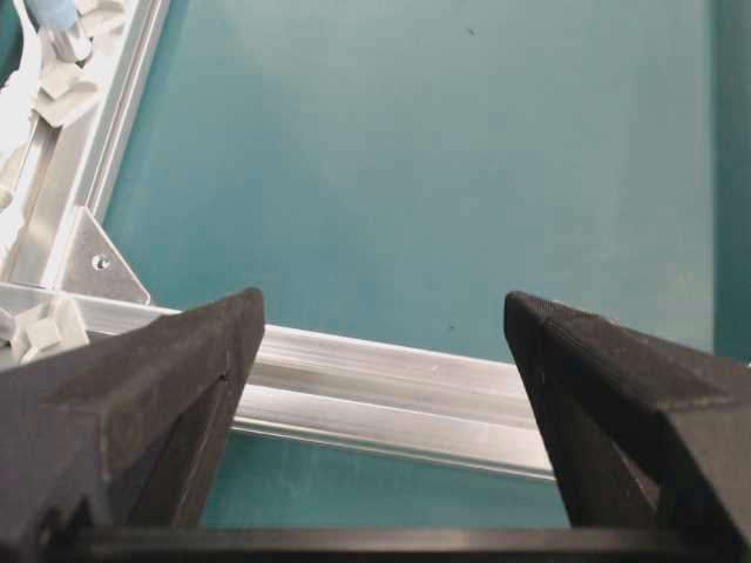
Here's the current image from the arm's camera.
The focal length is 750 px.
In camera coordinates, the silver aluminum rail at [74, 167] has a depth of 9 inches.
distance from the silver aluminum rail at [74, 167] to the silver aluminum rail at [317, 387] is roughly 4 inches
